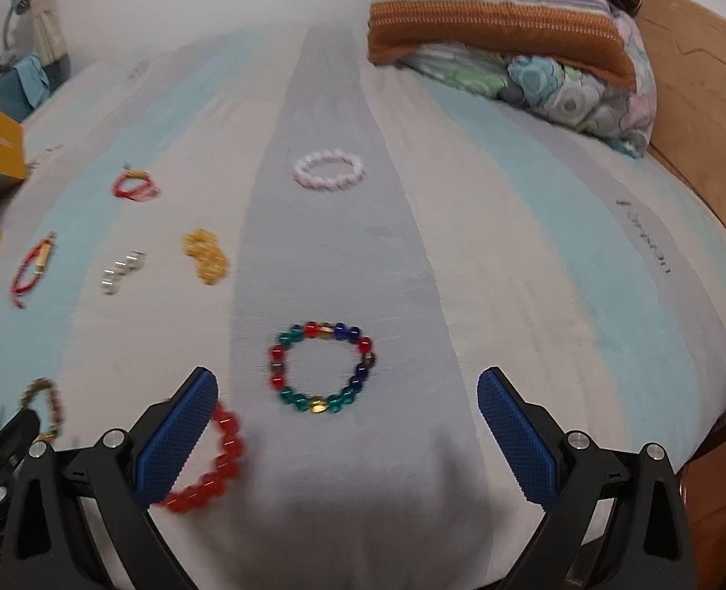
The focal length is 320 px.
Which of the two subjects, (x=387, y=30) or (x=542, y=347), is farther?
(x=387, y=30)

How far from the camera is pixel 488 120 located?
0.501m

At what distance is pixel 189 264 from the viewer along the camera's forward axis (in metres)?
0.225

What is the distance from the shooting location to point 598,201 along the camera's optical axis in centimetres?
35.0

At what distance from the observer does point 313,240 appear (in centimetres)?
25.3

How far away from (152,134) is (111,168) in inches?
4.18

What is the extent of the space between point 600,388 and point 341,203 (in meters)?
0.274

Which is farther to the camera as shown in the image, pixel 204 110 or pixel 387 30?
pixel 387 30

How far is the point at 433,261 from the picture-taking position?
0.251 metres

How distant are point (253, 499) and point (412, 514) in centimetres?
8.6

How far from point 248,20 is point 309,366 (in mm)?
1202

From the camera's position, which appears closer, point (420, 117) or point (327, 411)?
point (327, 411)

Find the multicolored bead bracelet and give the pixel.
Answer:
[322,368]

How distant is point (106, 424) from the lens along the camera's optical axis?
0.476ft

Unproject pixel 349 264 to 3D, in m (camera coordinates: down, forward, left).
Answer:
(-0.023, 0.241, 0.010)

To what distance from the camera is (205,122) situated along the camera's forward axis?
39.8 cm

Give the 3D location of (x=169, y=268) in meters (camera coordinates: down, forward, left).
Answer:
(-0.020, 0.220, 0.153)

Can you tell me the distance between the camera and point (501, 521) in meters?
0.139

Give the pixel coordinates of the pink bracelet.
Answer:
[329, 168]
